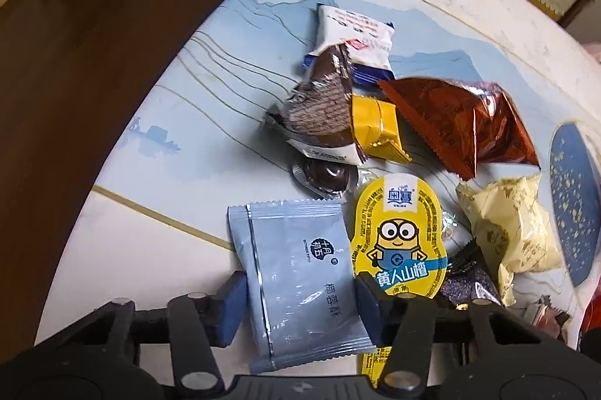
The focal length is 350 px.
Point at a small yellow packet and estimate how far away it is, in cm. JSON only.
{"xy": [396, 244], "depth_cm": 17.4}
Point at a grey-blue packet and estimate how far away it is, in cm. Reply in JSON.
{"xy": [294, 252], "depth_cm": 16.0}
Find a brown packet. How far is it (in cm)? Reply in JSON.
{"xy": [470, 123], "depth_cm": 17.6}
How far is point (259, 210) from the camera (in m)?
0.173
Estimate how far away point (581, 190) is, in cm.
26.1
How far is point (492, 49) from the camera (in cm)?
29.5
